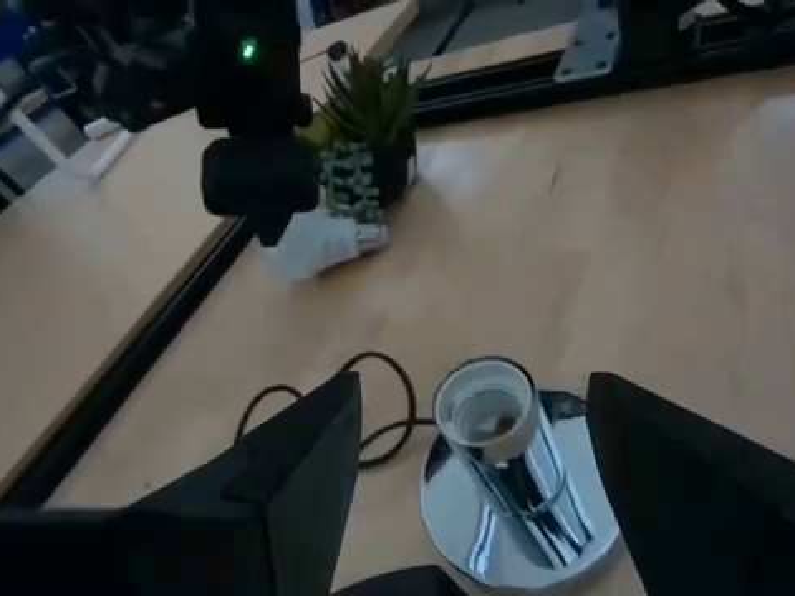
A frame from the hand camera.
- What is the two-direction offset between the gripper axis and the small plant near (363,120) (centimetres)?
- left by 5.7 centimetres and up by 4.6 centimetres
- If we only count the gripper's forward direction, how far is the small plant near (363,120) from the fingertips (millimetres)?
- ~338 millimetres
